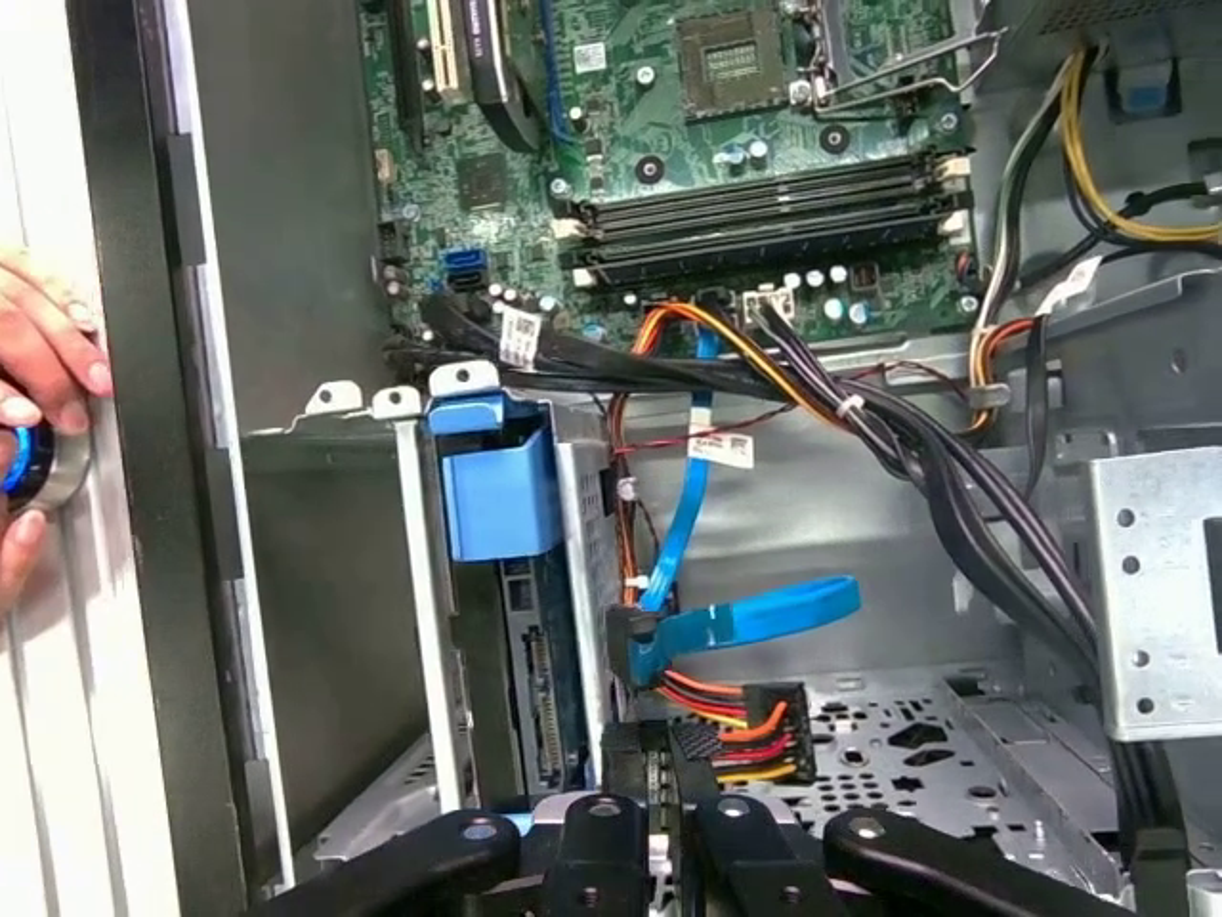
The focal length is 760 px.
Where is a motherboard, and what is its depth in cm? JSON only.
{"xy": [592, 161], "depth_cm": 32.0}
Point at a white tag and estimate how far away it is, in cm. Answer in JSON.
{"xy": [520, 325], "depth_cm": 25.1}
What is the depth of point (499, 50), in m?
0.25
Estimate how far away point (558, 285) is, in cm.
32.3
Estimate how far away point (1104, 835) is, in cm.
18.5
